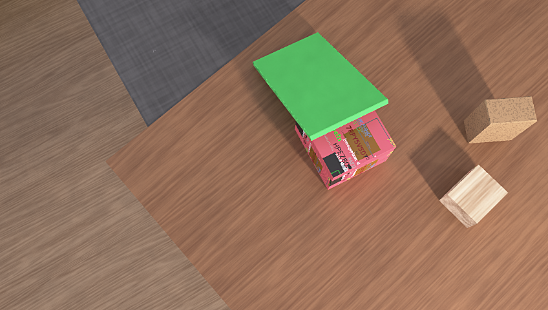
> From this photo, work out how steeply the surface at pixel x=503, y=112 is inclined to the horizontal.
roughly 0°
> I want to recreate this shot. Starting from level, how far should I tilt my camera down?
roughly 74°
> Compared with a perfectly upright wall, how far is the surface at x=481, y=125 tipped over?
roughly 0°
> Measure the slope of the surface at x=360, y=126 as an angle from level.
roughly 0°
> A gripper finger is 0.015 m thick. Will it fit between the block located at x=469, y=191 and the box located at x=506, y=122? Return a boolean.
true
